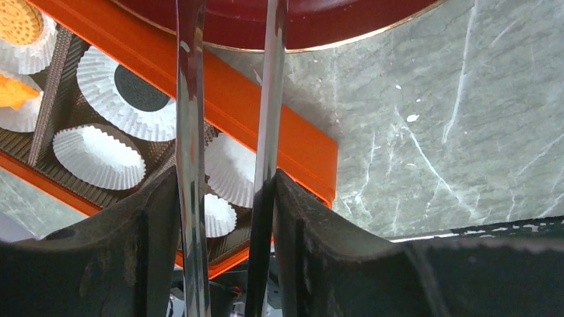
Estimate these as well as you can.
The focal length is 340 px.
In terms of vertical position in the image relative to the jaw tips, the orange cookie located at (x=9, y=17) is further up.
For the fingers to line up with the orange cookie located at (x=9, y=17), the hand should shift 17 cm left.
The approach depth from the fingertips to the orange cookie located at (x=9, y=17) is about 14 cm.
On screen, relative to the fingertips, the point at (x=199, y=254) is lower.
